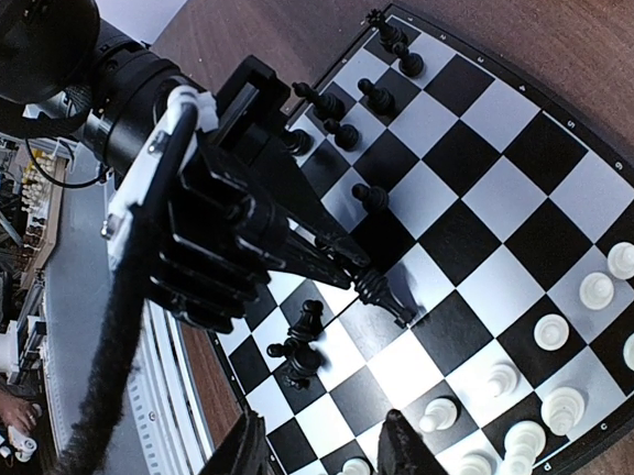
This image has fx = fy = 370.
(1) What's the distance from my viewpoint to pixel (473, 374)?
Solution: Approx. 6.2 inches
(2) What's the distance from my viewpoint to pixel (112, 363)?
Solution: Approx. 2.5 inches
(3) What's the distance from my viewpoint to pixel (427, 319)?
Solution: Approx. 7.0 inches
(4) What's the distance from my viewpoint to pixel (332, 54)?
Solution: Approx. 10.7 inches
